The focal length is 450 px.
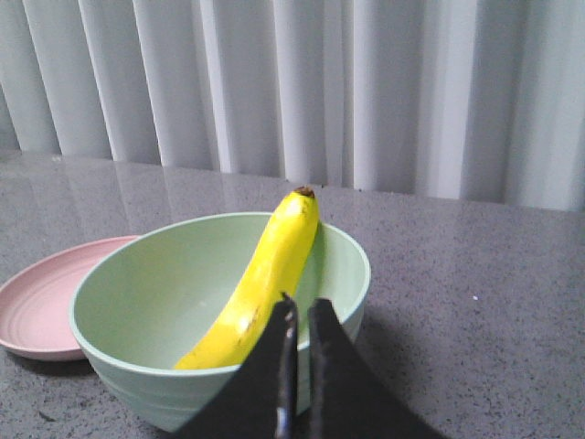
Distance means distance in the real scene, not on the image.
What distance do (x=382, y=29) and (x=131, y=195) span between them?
0.470 m

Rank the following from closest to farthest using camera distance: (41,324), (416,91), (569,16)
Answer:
(41,324), (569,16), (416,91)

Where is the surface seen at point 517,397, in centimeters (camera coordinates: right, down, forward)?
(15.4, 13.0, 31.5)

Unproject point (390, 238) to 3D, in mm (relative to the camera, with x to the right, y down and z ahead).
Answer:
(116, 35, 549)

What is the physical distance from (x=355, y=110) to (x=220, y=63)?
0.778ft

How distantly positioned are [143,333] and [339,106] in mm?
474

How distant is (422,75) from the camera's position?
2.074 feet

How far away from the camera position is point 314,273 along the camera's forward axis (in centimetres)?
37.0

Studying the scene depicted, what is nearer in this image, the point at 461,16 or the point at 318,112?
the point at 461,16

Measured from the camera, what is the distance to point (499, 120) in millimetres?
612

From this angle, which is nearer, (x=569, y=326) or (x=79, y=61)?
(x=569, y=326)

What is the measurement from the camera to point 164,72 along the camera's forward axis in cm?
80.2

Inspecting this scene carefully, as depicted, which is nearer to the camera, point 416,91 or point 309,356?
point 309,356

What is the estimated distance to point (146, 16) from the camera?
767mm

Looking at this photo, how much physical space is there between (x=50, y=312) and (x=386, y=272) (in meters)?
0.339

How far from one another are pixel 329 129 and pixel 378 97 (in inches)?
3.99

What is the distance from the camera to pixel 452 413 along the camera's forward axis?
1.002ft

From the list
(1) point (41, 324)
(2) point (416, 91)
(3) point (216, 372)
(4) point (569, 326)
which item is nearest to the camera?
(3) point (216, 372)

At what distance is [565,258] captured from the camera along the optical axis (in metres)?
0.483

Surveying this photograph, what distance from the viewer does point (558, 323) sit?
0.385 metres

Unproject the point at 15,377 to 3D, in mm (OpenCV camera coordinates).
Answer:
(-228, 136, 366)

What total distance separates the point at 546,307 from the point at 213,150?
0.608 m

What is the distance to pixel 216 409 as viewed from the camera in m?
0.070
